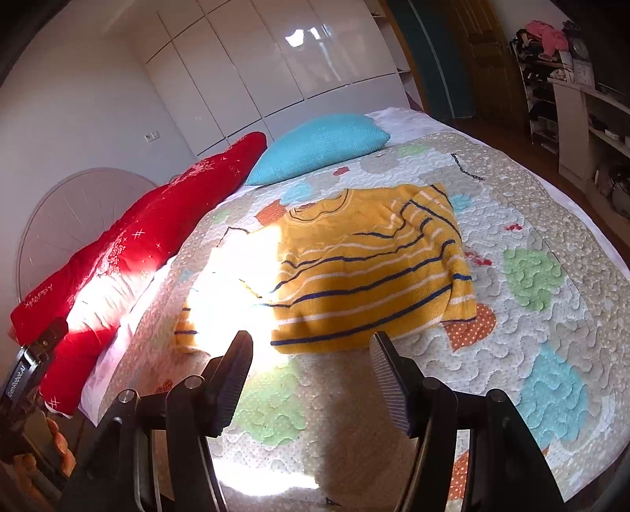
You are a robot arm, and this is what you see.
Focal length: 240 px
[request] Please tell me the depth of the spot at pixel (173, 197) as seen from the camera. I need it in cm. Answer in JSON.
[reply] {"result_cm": 71.3}
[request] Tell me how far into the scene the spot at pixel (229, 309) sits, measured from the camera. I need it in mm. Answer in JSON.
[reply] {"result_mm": 306}
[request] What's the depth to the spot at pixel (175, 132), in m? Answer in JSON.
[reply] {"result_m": 1.891}
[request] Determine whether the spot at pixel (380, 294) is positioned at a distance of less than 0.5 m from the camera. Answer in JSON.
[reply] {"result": true}
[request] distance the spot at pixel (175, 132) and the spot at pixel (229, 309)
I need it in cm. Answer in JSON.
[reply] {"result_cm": 251.7}
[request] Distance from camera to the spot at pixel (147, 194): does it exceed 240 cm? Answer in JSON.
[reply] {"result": false}
